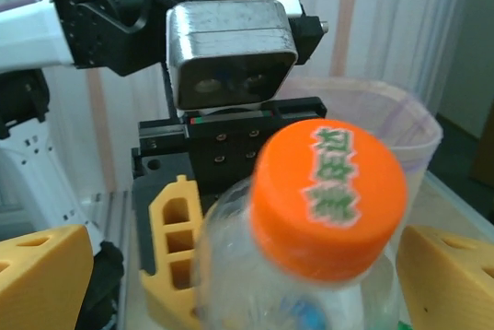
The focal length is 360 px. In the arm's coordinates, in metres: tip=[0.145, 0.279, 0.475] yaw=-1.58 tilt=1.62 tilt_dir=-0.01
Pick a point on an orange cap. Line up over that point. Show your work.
Orange cap: at (328, 196)
Where the gripper would land: (244, 242)
Gap right in the image ≈ 0.015 m
Gap up in the image ≈ -0.015 m, after correcting for the viewing angle (in raw pixels, the point is above the landing spot)
Image right, in the arm's axes = (cos(yaw), sin(yaw)) = (cos(-1.58), sin(-1.58)) = (-0.009, -1.000)
Image up, in the arm's axes = (-sin(yaw), cos(yaw)) = (1.000, -0.009)
Move = gap right × image right + gap up × image up = 0.015 × (-0.009, -1.000) + (-0.015) × (1.000, -0.009) = (-0.015, -0.015) m
Target = tip + move = (0.145, 0.279) + (-0.015, -0.015) = (0.130, 0.264) m
Length of the move = √((-0.015)² + (-0.015)²) = 0.021 m
Lined up already (within 0.02 m)? 0.021 ≥ 0.02, so no
